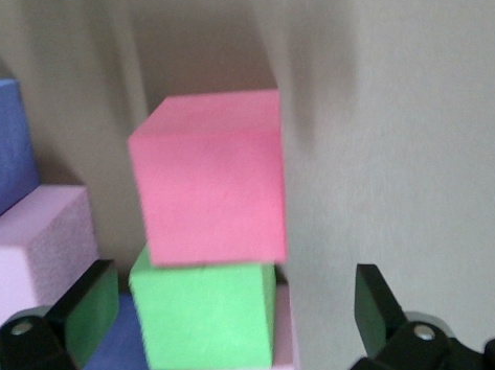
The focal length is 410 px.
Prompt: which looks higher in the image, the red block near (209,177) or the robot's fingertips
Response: The red block near (209,177) is higher in the image.

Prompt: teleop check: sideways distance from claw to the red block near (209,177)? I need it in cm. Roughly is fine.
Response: To line the gripper up with the red block near (209,177), it needs to move 1 centimetre left.

